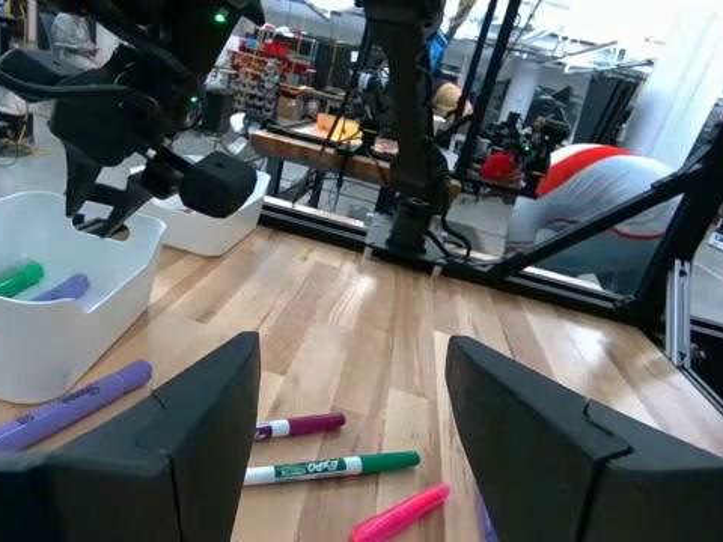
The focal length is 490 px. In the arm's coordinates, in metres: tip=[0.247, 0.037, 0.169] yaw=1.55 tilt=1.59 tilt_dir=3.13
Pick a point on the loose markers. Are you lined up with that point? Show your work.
Loose markers: at (332, 470)
Going straight down, the gripper lands: below the picture
Gap right in the picture ≈ 0.033 m
Gap up in the picture ≈ 0.161 m
Picture right, in the arm's axes = (cos(yaw), sin(yaw)) = (cos(1.55), sin(1.55)) = (0.021, 1.000)
Picture up, in the arm's axes = (-sin(yaw), cos(yaw)) = (-1.000, 0.021)
Move = gap right × picture right + gap up × picture up = 0.033 × (0.021, 1.000) + 0.161 × (-1.000, 0.021) = (-0.160, 0.036) m
Goal = tip + move = (0.247, 0.037) + (-0.160, 0.036) = (0.087, 0.073) m
Length of the move = √((-0.160)² + 0.036²) = 0.164 m
Lined up (within 0.02 m)? 0.164 ≥ 0.02, so no
